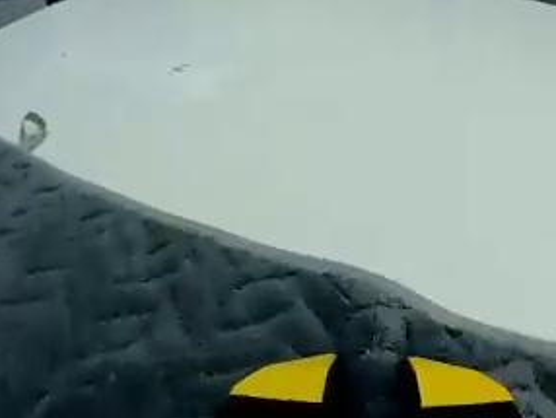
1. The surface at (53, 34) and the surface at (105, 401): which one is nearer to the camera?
the surface at (105, 401)
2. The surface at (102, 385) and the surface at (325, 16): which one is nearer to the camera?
the surface at (102, 385)
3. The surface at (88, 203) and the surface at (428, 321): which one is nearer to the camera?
the surface at (428, 321)
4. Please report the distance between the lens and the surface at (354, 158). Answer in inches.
approx. 8.7 in
